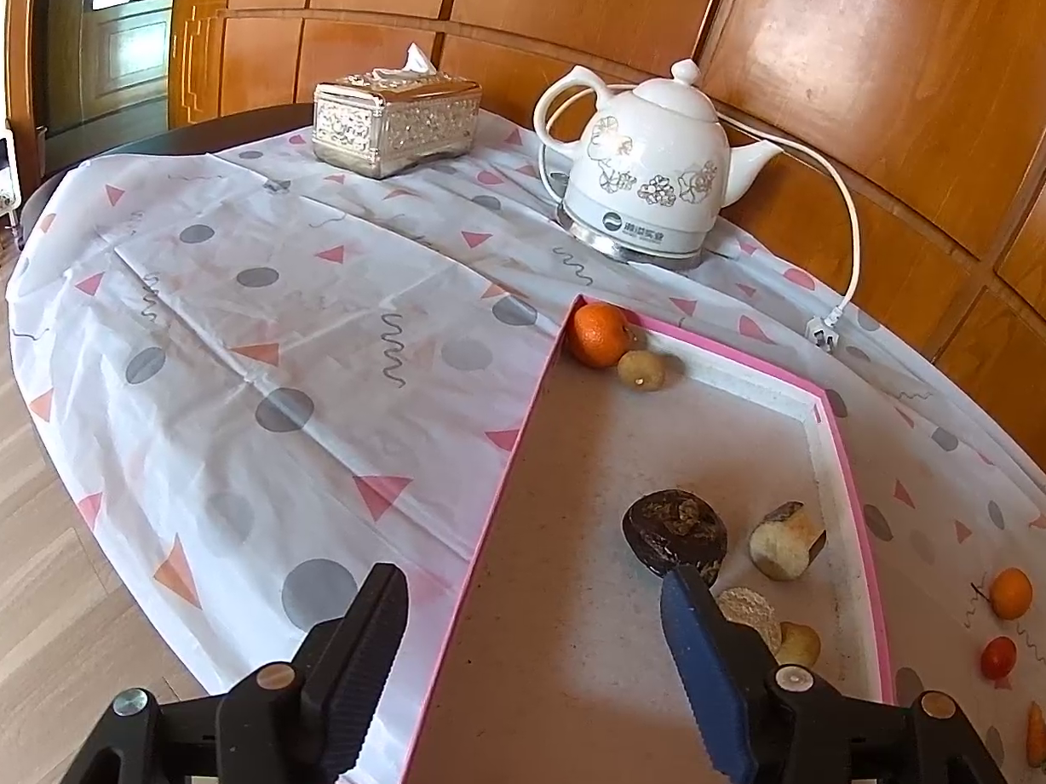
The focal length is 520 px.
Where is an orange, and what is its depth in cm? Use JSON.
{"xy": [600, 336], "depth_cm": 29.3}
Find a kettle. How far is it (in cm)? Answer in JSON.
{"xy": [657, 170], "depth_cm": 39.1}
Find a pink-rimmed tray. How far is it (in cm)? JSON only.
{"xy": [558, 731], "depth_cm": 16.3}
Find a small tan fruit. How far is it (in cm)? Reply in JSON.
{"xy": [638, 370], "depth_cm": 29.4}
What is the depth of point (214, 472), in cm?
20.3
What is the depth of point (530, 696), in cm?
17.0
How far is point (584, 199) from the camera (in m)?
0.439
